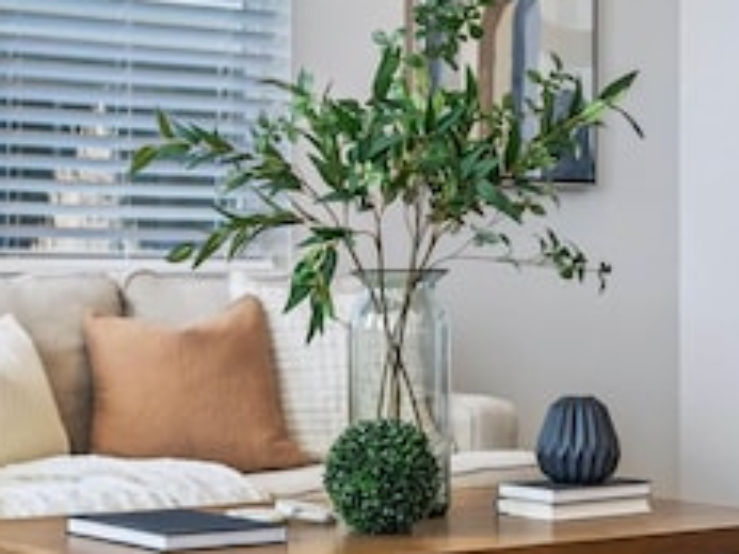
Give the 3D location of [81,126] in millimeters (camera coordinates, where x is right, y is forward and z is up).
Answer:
(-696, 4746, 362)

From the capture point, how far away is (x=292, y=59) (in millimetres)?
5034

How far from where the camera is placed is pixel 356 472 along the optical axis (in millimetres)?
2768

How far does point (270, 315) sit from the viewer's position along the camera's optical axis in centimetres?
449

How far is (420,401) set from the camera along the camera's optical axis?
2.92 meters

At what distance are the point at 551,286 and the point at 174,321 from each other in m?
1.37

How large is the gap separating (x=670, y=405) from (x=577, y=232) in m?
0.62

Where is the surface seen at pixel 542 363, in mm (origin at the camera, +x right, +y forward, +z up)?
(480, 5416, -240)

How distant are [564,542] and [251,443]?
158 centimetres

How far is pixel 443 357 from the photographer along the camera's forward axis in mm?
2936

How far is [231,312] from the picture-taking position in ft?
14.4

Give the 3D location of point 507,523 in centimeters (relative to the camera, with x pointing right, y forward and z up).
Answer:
(21, 290, -37)

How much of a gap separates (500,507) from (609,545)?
33 centimetres

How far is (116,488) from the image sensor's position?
3.58 meters

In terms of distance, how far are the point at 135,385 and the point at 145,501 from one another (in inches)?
25.1

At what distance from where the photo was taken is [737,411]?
5.50 metres

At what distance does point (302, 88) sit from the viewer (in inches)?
114
